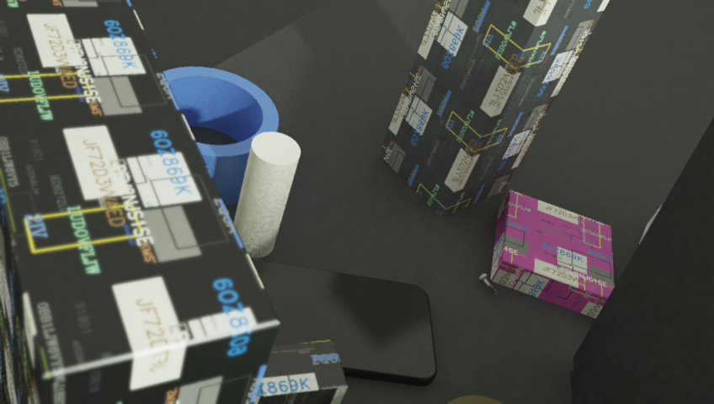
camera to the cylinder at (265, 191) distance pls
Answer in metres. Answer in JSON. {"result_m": 0.462}
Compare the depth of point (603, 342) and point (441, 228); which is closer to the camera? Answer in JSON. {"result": "point (603, 342)"}
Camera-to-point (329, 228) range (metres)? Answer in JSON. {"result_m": 0.543}
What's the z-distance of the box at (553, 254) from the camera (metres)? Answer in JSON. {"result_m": 0.551}
